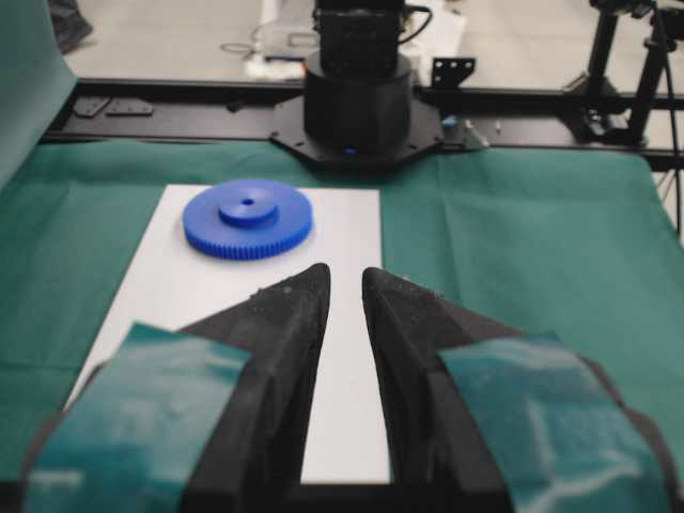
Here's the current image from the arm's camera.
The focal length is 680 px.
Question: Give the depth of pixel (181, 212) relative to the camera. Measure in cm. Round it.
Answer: Roughly 67 cm from the viewpoint.

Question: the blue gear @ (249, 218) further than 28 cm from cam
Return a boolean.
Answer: true

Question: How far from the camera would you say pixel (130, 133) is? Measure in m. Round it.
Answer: Roughly 0.78 m from the viewpoint.

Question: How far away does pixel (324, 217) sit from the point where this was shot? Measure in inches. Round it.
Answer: It's roughly 27 in from the lens.

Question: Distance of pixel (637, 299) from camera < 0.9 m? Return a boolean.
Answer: true

